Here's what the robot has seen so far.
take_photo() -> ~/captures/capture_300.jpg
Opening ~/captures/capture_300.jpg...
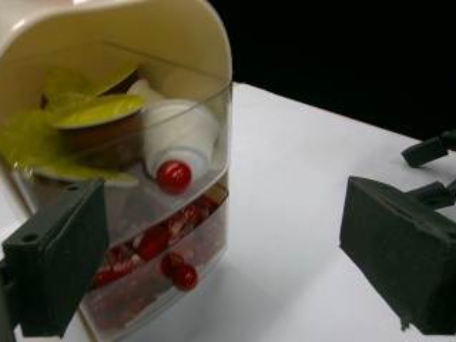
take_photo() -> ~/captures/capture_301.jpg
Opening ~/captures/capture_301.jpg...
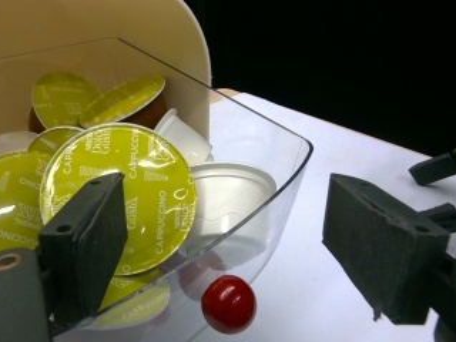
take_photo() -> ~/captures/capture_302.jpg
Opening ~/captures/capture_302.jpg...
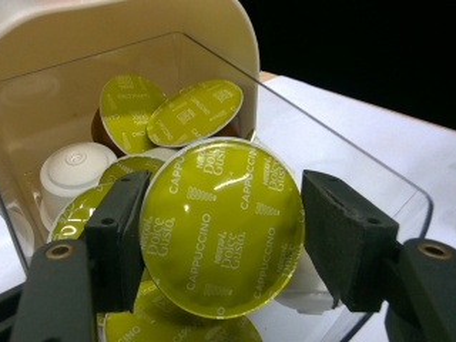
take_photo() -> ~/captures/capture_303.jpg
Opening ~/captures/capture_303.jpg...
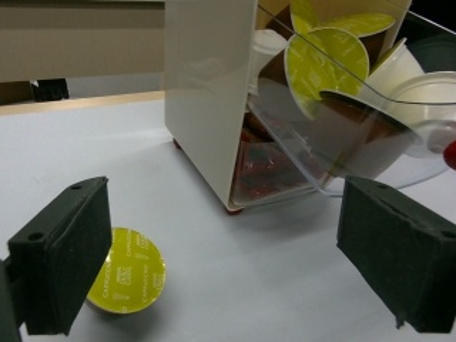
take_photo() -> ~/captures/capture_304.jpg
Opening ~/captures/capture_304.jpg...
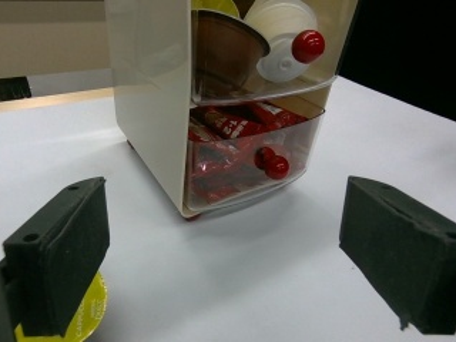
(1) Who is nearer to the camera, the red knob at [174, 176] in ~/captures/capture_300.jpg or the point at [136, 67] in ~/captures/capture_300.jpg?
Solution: The red knob at [174, 176] in ~/captures/capture_300.jpg.
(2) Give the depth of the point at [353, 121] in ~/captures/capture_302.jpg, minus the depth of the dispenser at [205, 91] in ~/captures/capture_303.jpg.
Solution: 197 mm.
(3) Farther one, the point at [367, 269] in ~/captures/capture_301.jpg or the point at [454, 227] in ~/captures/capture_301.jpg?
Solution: The point at [454, 227] in ~/captures/capture_301.jpg.
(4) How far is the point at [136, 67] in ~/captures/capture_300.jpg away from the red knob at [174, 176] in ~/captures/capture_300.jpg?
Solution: 119 mm.
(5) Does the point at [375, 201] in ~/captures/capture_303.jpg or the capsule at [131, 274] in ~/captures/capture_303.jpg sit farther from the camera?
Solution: The capsule at [131, 274] in ~/captures/capture_303.jpg.
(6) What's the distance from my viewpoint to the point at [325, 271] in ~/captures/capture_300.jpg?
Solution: 270 mm.
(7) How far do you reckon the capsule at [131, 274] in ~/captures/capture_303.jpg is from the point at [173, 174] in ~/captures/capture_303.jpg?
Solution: 153 mm.
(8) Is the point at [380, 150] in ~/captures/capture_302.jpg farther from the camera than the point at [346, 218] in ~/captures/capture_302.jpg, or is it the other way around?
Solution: The point at [380, 150] in ~/captures/capture_302.jpg.
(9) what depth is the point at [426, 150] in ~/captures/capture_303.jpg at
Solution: 155 mm.
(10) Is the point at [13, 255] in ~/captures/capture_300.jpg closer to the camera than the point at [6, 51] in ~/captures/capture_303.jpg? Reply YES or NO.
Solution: YES.
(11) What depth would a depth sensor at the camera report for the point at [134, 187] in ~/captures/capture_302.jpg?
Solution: 88 mm.
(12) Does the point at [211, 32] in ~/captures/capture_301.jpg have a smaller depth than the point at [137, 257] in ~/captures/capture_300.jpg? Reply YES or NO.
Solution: NO.
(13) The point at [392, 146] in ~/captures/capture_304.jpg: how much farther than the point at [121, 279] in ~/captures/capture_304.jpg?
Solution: 199 mm.
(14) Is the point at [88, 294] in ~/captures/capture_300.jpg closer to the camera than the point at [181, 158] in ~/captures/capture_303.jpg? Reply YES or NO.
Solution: YES.
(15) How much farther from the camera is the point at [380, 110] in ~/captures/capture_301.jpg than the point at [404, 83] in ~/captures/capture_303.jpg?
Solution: 621 mm.
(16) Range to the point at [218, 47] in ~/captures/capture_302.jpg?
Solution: 165 mm.
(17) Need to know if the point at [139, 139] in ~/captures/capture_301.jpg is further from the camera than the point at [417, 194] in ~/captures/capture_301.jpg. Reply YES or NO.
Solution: NO.
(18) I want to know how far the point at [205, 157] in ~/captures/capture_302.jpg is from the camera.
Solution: 89 mm.
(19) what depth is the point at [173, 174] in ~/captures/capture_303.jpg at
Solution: 314 mm.
